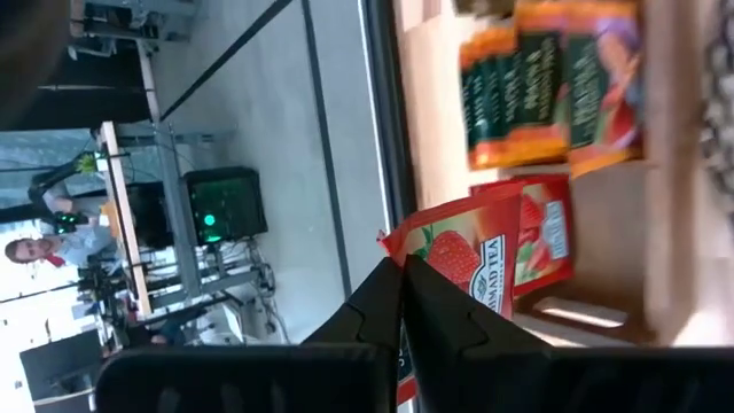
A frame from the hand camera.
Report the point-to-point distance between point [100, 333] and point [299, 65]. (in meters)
2.22
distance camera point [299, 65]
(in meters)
1.94
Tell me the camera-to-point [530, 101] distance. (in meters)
0.17
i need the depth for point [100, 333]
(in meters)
2.48
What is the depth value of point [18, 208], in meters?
3.18
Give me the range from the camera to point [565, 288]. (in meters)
0.23
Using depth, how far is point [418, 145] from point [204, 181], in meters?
2.36
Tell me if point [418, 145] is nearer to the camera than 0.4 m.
yes
